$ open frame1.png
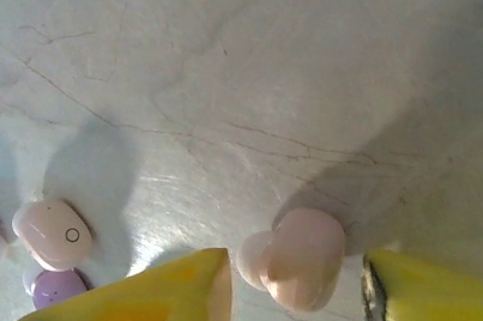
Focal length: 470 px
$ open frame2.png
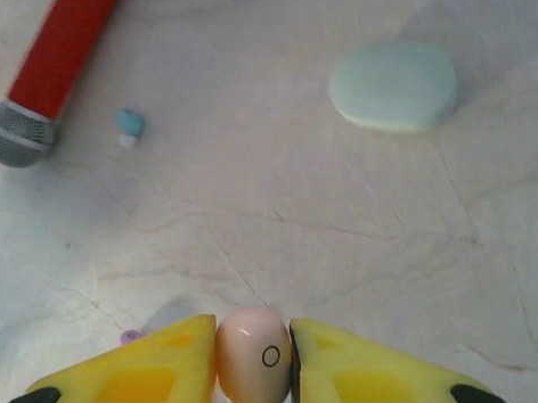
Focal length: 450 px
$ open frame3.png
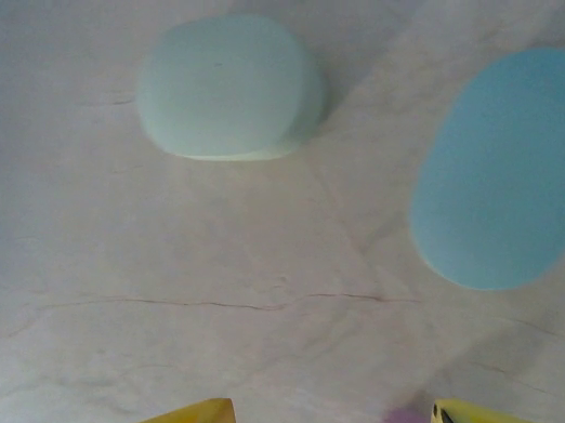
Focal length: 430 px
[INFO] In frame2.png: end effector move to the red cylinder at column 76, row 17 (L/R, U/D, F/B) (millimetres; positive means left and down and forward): (130, -29, 280)
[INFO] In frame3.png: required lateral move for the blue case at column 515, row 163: right
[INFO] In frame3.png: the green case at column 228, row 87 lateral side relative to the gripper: left
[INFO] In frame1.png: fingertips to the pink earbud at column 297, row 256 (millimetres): 8
